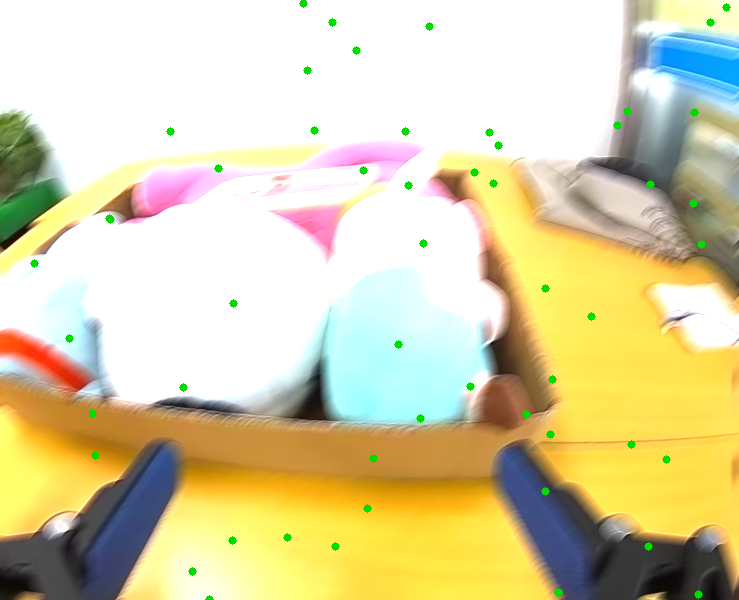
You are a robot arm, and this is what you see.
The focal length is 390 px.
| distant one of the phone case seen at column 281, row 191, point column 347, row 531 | the phone case seen at column 281, row 191 |
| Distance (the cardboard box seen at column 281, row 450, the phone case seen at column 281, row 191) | 8.4in |
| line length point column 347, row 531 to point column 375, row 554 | 0.9in |
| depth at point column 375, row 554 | 7.8in |
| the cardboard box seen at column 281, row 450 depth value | 7.9in |
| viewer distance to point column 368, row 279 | 8.8in |
